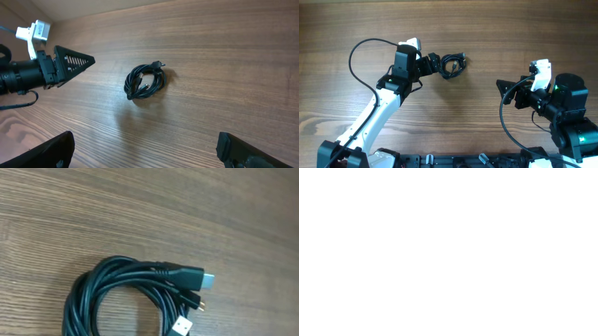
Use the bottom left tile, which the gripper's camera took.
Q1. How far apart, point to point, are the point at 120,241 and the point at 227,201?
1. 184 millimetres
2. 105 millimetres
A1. 1.

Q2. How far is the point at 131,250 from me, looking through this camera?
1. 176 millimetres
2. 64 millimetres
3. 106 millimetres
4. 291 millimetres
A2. 4.

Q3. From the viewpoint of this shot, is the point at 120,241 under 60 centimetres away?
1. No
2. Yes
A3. 2.

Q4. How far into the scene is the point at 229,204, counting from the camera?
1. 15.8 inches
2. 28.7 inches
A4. 1.

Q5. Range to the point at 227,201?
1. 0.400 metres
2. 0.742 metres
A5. 1.

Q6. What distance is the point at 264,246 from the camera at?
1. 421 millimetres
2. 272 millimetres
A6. 1.

